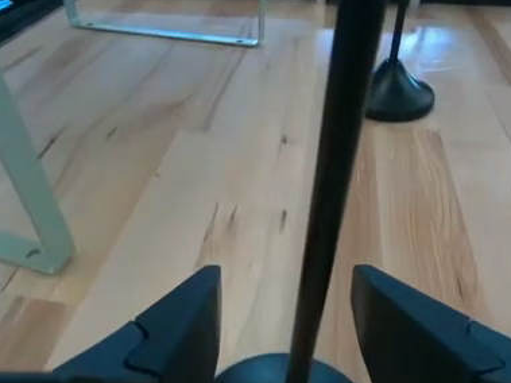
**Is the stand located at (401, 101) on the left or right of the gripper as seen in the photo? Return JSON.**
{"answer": "right"}

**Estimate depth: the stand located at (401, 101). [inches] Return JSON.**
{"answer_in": 12.4}

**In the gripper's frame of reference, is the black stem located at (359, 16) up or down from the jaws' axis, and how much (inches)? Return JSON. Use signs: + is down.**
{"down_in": -2.3}

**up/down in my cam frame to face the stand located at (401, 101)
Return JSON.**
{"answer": "up"}

